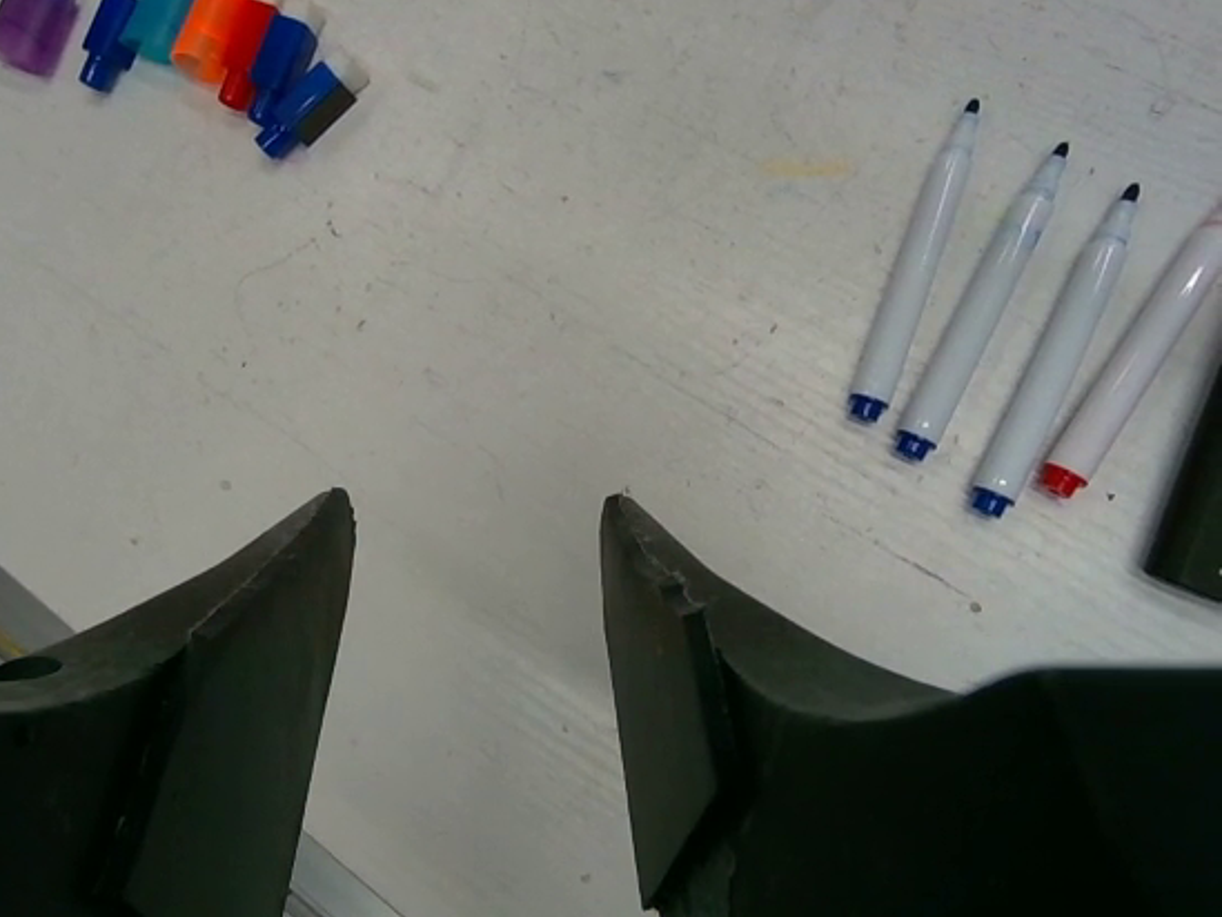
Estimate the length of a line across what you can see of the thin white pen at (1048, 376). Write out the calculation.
Real size: about 8.9 cm
Edges: (983, 515), (1139, 187)
Size in the image = sqrt((1139 - 983)^2 + (515 - 187)^2) = 363 px
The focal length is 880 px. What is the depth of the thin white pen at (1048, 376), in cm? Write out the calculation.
Distance = focal length * real size / size in the image = 880 * 8.9 / 363 = 21.6 cm
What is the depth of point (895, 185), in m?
0.23
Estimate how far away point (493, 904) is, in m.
0.23
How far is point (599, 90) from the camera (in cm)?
25.5
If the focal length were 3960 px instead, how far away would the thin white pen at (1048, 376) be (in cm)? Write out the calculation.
Distance = focal length * real size / size in the image = 3960 * 8.9 / 363 = 97.1 cm
